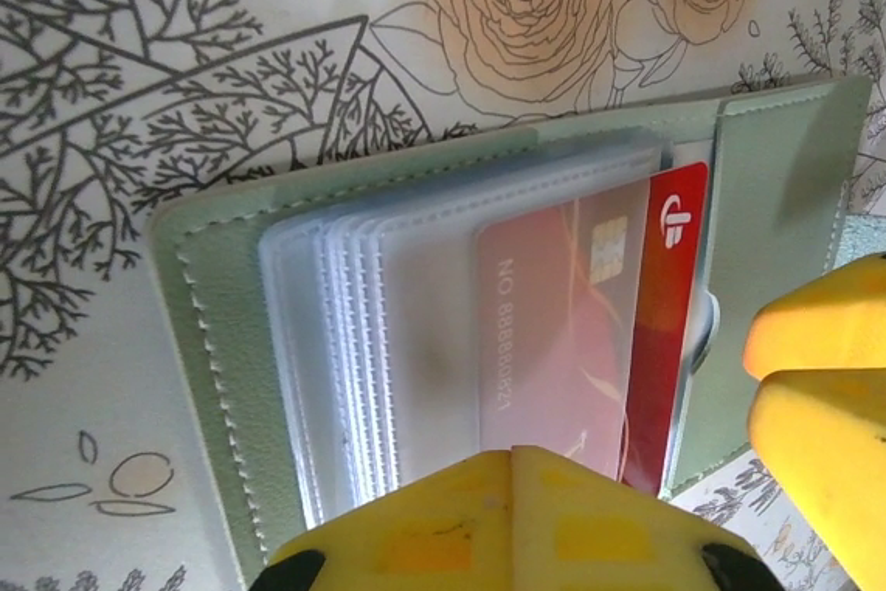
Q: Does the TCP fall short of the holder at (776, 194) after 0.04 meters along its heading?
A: yes
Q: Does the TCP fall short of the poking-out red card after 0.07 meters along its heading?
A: no
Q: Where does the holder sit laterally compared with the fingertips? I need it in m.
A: right by 0.065
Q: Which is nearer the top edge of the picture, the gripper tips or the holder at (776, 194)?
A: the holder at (776, 194)
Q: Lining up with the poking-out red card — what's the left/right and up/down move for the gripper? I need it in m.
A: right by 0.033; up by 0.002
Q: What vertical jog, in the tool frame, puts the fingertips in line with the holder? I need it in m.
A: up by 0.021
